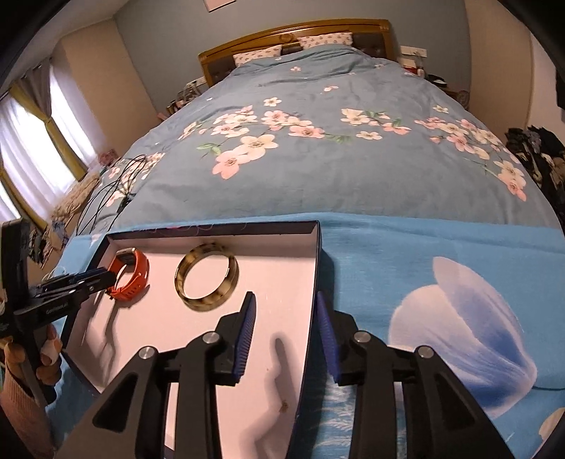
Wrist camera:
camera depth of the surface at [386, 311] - 131 mm.
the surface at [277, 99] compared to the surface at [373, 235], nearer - The surface at [373, 235].
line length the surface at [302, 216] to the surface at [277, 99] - 695 mm.
